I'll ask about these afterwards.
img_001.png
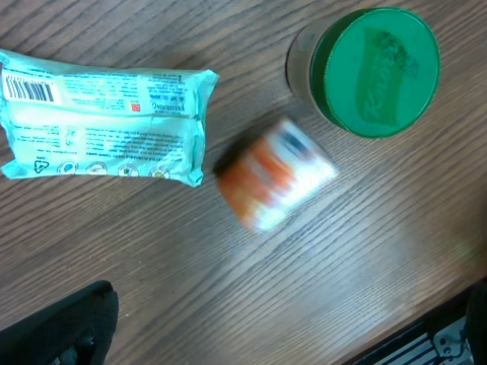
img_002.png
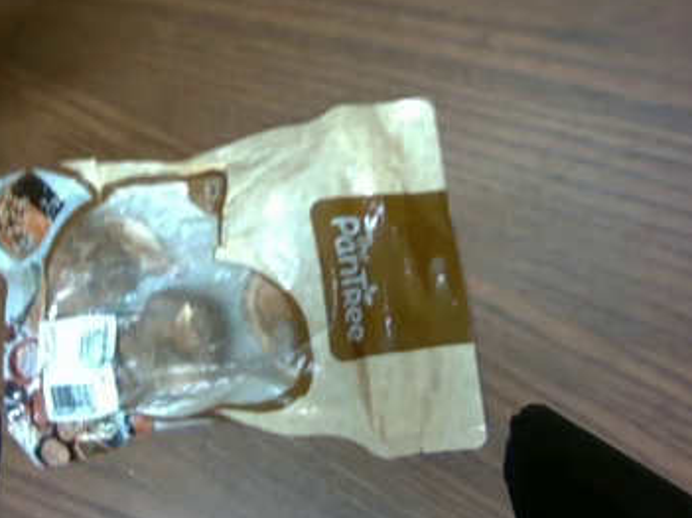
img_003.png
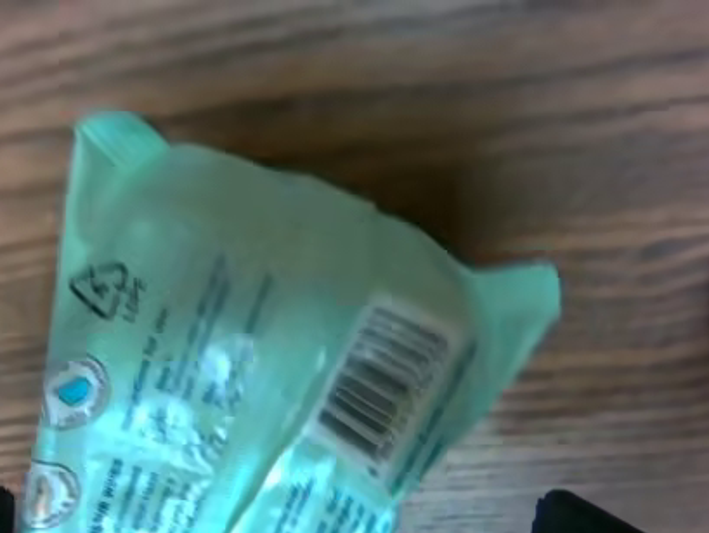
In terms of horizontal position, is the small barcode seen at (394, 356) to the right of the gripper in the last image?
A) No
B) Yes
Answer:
B)
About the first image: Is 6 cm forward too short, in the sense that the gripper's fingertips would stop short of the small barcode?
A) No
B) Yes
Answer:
B)
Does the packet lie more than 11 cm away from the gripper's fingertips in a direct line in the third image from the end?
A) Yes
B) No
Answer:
A)
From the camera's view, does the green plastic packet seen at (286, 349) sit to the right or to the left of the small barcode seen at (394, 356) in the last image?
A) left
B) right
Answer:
A)
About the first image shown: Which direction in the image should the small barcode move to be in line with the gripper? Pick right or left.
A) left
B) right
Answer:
B)
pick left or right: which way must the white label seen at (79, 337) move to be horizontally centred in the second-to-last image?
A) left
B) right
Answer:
B)
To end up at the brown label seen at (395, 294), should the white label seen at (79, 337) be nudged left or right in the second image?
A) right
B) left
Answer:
A)
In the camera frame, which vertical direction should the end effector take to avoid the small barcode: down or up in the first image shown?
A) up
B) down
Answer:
B)
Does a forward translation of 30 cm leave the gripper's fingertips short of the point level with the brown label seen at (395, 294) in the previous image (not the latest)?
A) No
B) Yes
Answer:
A)
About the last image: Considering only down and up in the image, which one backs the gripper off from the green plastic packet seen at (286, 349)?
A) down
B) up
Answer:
A)
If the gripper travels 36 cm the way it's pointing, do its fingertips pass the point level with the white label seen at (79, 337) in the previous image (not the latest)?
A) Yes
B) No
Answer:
A)
